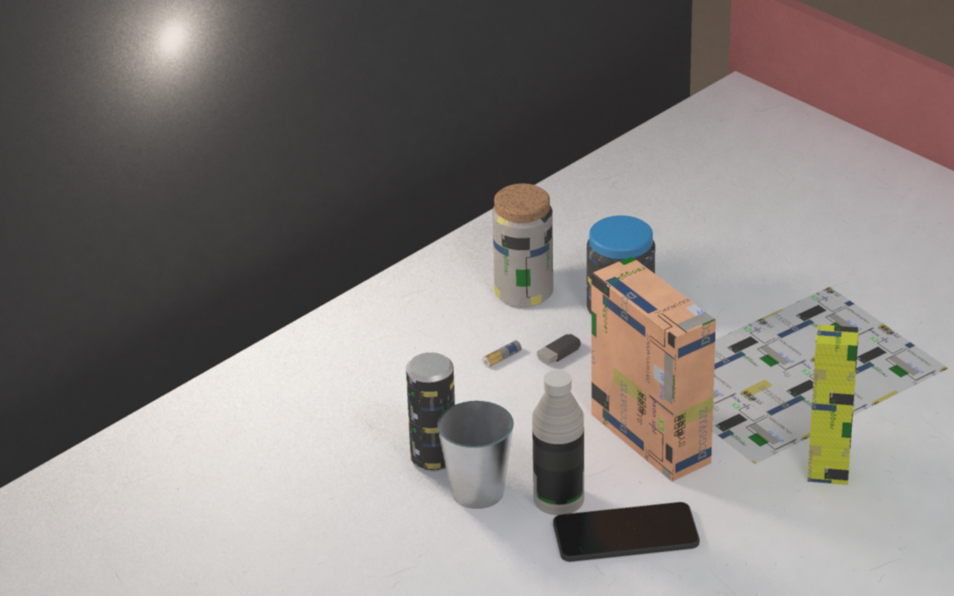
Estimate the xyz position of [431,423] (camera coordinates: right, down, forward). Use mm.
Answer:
(-51, 140, 2944)

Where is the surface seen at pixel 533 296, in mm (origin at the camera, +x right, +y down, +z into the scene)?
(69, -1, 3228)

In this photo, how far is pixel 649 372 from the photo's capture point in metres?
2.916

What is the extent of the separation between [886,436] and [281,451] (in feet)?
2.267

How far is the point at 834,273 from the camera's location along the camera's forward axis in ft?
10.771

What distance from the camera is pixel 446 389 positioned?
2.925 meters

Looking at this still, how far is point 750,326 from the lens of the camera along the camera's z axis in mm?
3197

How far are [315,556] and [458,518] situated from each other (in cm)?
16.6

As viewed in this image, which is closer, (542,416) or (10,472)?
(542,416)

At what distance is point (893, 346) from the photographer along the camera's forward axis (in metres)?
3.156

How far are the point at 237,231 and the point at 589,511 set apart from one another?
0.619 meters

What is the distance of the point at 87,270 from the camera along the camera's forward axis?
3.085 meters

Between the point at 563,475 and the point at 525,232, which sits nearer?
the point at 563,475

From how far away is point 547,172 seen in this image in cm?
364.3

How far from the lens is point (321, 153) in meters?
3.294

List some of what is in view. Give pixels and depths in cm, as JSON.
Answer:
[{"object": "can", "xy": [428, 406], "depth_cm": 293.0}, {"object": "plug", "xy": [559, 349], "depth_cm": 314.4}]

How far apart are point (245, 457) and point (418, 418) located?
0.712ft

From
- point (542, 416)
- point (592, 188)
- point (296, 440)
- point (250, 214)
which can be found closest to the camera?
point (542, 416)
